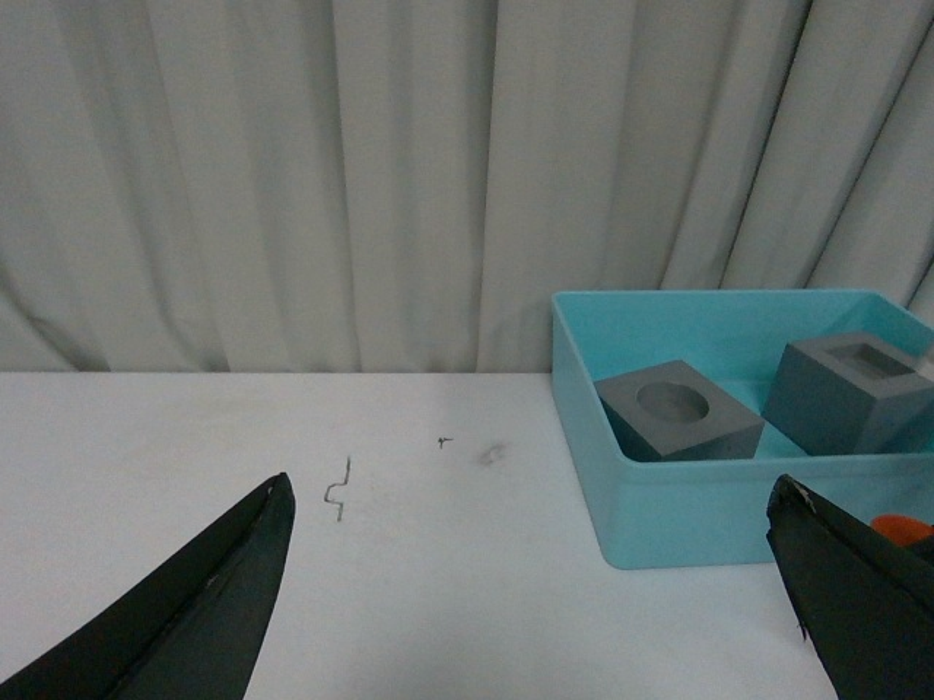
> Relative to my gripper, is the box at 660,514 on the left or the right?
Right
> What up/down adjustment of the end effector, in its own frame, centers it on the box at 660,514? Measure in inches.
7.7 inches down
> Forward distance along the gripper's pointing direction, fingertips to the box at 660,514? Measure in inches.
7.4 inches
